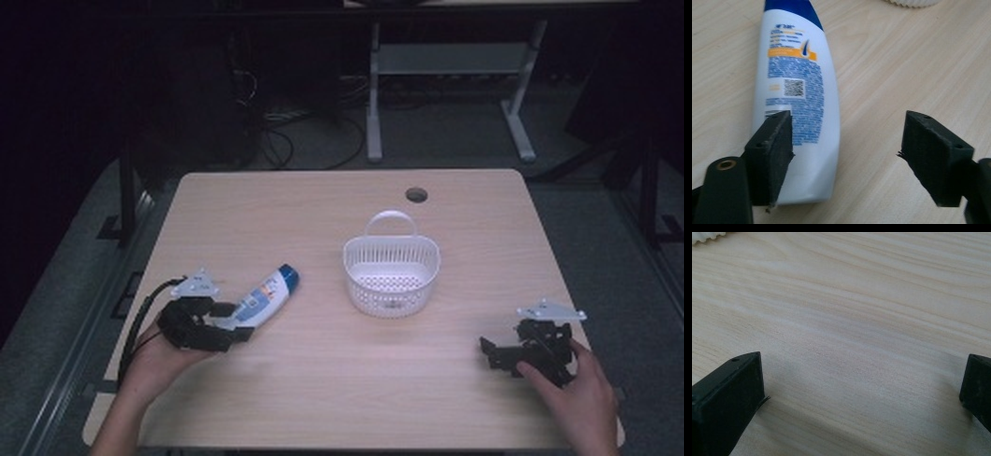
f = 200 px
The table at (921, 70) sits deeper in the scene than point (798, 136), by 8 cm.
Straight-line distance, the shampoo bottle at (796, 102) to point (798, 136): 2 cm.
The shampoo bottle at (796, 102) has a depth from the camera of 13 cm.
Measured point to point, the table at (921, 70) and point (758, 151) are 18 cm apart.
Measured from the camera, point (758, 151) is 7 cm away.
